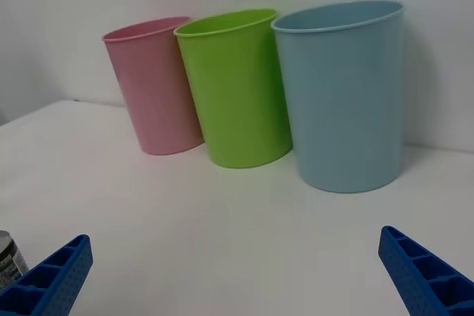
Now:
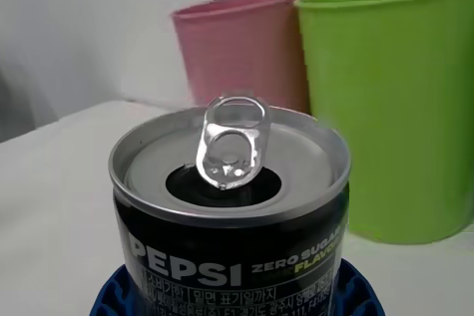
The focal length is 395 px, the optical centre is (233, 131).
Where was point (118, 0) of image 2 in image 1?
[61, 21]
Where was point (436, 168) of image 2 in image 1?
[255, 122]
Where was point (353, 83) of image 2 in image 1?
[205, 77]
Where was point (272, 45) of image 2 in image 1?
[166, 56]
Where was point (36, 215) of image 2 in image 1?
[14, 180]
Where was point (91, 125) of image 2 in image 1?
[45, 120]
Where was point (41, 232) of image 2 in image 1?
[20, 189]
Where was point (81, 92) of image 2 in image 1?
[31, 96]
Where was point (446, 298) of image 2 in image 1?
[258, 188]
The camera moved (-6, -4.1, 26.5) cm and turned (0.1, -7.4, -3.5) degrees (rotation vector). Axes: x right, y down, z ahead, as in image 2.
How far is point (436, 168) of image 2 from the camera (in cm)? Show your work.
Same point in image 1: (255, 122)
Lens distortion: small
Corrected for the turn = (255, 122) rotated by (-0.1, 7.4, 3.5) degrees = (307, 126)
Parallax in x = 307 - 436 = -129 px
Pixels from centre = 307 - 233 = 74 px
Depth = (focal length * move right - pixels from centre * move ahead) / parallax = (395 * (-6) - 74 * 26.5) / (-129) = (-2370 - 1961) / (-129) = -4331 / (-129) = 33.6 cm
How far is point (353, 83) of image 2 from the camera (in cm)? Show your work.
Same point in image 1: (205, 77)
Lens distortion: small
Corrected for the turn = (205, 77) rotated by (-0.1, 7.4, 3.5) degrees = (259, 78)
Parallax in x = 259 - 353 = -94 px
Pixels from centre = 259 - 233 = 26 px
Depth = (focal length * move right - pixels from centre * move ahead) / parallax = (395 * (-6) - 26 * 26.5) / (-94) = (-2370 - 689) / (-94) = -3059 / (-94) = 32.5 cm
